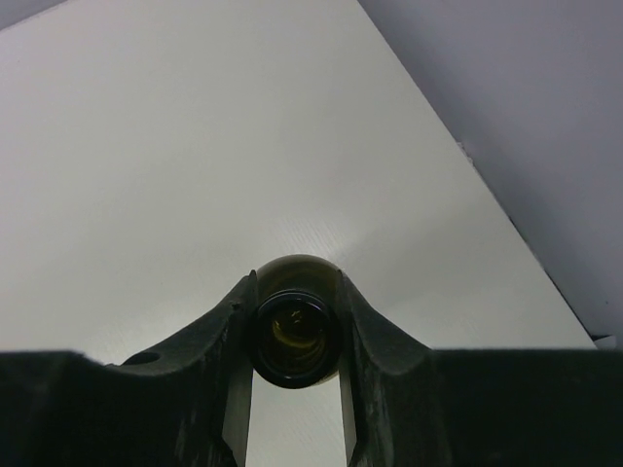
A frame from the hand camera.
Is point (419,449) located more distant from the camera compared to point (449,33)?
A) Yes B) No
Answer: B
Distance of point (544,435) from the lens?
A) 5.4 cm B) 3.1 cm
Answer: B
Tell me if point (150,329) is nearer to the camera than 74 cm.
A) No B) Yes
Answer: B
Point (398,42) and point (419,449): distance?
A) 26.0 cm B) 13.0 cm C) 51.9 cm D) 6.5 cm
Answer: C
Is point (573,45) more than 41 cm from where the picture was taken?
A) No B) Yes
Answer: A
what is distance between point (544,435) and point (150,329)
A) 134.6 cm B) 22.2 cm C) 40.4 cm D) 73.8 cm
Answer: C
